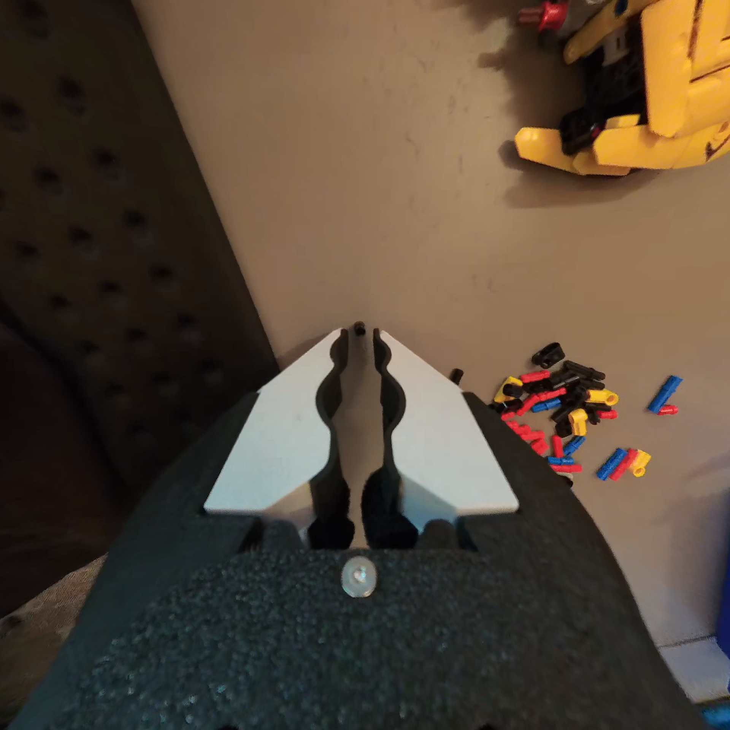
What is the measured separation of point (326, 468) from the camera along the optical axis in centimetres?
7.2

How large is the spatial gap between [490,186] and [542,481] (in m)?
0.135

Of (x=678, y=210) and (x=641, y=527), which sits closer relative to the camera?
(x=678, y=210)

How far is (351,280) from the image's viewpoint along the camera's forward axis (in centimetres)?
15.5

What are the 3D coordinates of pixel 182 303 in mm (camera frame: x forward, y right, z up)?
(136, -81, 27)

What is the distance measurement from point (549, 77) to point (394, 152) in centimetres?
7.2

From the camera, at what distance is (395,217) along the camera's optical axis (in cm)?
14.7

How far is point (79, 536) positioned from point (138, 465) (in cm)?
6.6

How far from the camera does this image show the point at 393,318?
0.535 ft

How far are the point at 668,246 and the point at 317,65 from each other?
0.621ft

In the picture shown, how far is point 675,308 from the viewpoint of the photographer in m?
0.169

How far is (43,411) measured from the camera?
0.126 meters

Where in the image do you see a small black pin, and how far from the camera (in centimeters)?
(358, 327), 16.1 centimeters

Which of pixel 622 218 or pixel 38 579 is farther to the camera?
pixel 38 579

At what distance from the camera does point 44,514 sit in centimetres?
15.7

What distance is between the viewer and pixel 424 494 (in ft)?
0.218

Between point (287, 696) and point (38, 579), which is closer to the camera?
point (287, 696)

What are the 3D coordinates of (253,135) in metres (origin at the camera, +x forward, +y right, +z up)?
(0.132, -0.048, 0.099)
